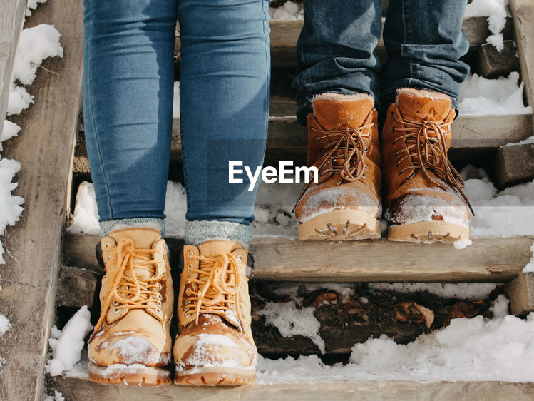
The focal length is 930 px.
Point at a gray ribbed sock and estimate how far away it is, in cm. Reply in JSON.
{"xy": [217, 232], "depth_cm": 132.4}
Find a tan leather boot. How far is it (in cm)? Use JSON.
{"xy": [132, 311], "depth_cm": 128.3}
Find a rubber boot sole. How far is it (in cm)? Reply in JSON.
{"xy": [341, 226], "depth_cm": 136.3}
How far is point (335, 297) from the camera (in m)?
1.539
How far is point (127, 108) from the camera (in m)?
1.280
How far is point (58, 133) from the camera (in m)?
1.498
